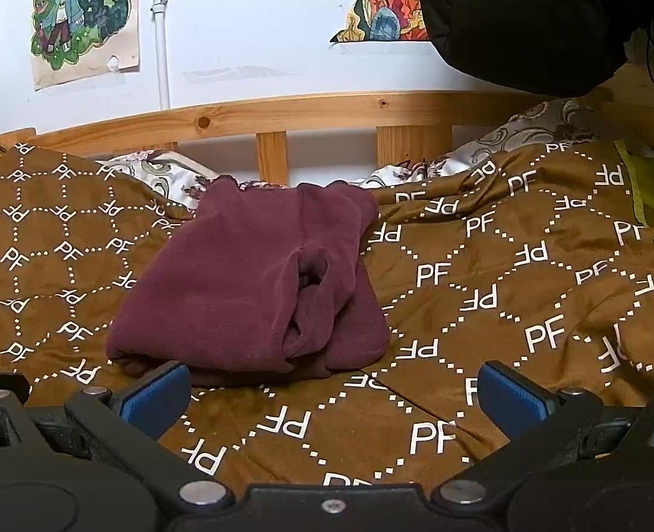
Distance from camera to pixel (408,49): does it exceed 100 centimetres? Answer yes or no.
no
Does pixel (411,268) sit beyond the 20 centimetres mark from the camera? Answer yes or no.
yes
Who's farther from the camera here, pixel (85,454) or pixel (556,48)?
pixel (556,48)
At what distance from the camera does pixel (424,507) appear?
5.3 centimetres
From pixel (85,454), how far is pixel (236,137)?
65.9 centimetres
